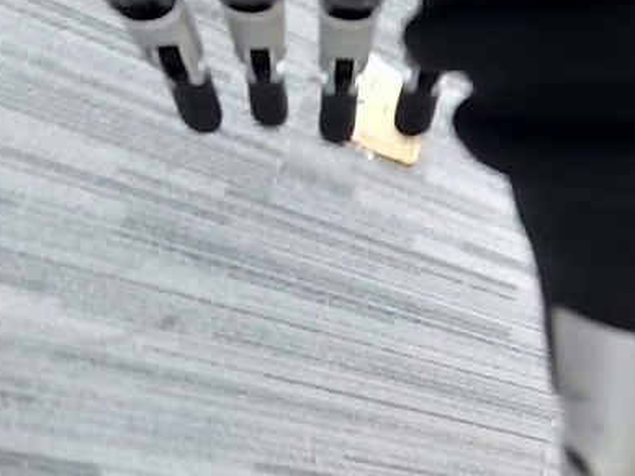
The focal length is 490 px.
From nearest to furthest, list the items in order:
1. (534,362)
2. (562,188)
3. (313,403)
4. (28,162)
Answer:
(562,188) → (28,162) → (313,403) → (534,362)

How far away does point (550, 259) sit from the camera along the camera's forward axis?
0.197 ft

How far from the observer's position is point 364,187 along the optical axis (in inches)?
25.46

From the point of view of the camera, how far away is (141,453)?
0.540m

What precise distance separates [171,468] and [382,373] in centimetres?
26.4

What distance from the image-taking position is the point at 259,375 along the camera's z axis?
587mm

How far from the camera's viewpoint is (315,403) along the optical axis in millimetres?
607

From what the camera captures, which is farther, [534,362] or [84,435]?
[534,362]

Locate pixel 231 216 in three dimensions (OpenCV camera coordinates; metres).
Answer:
(-0.101, -0.026, 0.585)

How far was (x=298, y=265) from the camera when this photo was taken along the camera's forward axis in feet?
2.003

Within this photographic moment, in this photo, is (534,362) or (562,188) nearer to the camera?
(562,188)

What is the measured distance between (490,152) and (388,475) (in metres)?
0.652

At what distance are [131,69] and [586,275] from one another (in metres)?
0.587

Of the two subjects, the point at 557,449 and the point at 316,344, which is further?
the point at 557,449

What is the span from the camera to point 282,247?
604mm

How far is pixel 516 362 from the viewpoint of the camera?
71.0cm

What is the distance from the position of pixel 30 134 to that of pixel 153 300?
0.705ft

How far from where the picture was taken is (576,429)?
0.102 meters

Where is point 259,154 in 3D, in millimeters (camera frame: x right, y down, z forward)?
(-71, -103, 601)

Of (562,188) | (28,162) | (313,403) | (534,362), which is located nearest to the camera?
(562,188)

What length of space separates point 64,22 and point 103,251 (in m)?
0.255

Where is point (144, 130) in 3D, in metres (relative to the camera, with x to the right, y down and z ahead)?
(-0.195, -0.123, 0.556)

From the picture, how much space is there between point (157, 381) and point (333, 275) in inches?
9.11
